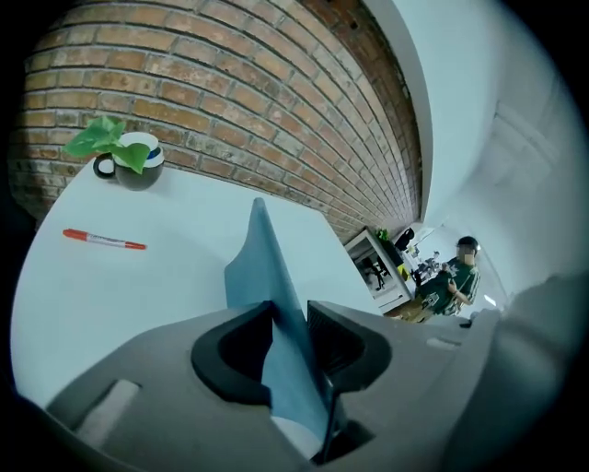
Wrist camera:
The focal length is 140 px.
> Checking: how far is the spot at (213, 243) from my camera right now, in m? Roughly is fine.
0.23 m.
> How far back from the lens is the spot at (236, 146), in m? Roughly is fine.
0.38 m.
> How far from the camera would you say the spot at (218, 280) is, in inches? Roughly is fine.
8 in.
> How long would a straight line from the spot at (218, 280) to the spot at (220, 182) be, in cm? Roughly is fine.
27 cm.
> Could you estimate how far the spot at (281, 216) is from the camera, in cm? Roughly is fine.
42 cm.
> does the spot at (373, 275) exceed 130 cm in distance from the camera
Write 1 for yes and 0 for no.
1
